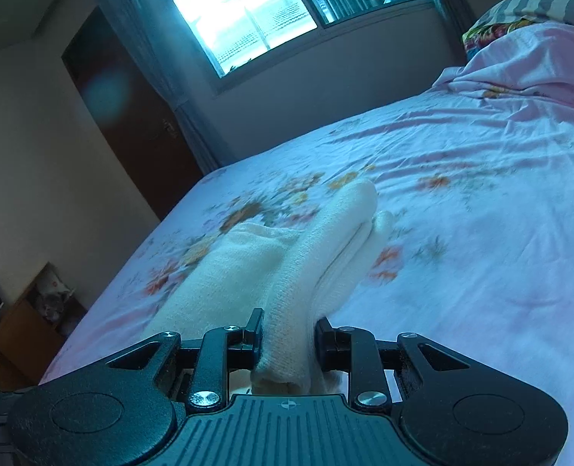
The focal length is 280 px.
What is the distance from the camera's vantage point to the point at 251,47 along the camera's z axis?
1717 mm

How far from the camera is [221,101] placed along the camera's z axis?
6.088 ft

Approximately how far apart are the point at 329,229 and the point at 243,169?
1.080m

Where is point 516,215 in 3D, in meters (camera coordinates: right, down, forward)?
(0.277, -0.025, 0.262)

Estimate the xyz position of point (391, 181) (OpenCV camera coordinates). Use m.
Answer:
(0.185, -0.094, 0.478)

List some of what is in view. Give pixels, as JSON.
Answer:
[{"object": "window", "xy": [247, 22]}]

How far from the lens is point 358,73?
1517 mm

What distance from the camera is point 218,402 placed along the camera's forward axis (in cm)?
5.4

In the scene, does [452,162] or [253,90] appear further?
[253,90]

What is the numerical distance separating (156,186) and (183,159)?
0.514 m

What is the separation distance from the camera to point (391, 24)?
1291 millimetres

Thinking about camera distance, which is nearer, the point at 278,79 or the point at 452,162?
the point at 452,162

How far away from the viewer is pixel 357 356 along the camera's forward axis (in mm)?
76

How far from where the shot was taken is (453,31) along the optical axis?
3.675 feet

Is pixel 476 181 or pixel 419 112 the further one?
pixel 419 112

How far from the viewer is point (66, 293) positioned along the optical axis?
1.671 metres

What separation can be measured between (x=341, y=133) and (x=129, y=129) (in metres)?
2.126

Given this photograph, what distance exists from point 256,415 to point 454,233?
0.328m
